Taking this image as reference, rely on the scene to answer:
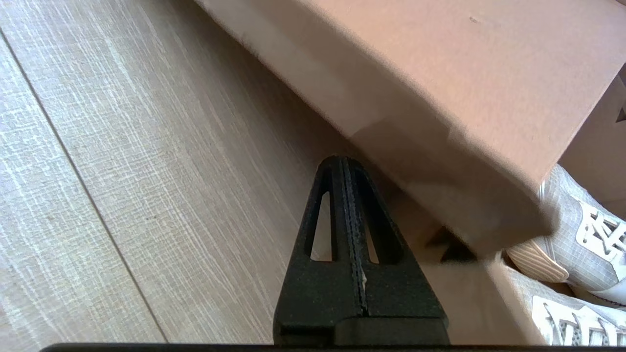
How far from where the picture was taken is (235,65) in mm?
203

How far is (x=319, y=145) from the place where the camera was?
0.220 metres
